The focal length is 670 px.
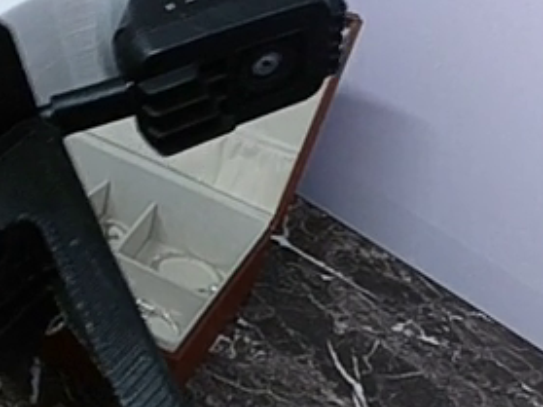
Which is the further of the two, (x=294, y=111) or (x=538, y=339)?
(x=538, y=339)

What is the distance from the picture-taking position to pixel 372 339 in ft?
1.715

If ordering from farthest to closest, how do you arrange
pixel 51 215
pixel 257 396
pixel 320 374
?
pixel 320 374 > pixel 257 396 > pixel 51 215

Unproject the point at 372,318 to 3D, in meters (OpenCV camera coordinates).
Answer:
(0.085, 0.096, 0.549)

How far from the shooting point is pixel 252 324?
49.6 cm

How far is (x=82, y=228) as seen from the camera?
0.109 metres

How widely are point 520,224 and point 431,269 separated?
0.355 feet

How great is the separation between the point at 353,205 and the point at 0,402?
0.434 m

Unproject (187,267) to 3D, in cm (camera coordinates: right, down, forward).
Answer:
(-6.6, 5.0, 52.1)

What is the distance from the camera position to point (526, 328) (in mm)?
621

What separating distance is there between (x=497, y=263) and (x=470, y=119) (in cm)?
14.3

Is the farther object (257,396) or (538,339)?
(538,339)

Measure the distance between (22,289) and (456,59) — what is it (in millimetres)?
550

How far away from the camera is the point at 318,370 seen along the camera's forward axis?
0.472 meters

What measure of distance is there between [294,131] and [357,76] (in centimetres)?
17.8

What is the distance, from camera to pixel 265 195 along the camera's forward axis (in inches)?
20.50

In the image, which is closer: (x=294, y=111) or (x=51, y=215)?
(x=51, y=215)

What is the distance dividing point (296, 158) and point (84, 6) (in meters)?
0.370

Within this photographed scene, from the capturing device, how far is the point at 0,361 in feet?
0.406

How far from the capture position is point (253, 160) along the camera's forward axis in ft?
1.704

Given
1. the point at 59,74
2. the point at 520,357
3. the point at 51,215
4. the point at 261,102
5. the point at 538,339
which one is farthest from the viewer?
the point at 538,339

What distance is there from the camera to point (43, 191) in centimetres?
10.9

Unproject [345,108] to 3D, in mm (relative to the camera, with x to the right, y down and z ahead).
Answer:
(76, -98, 677)
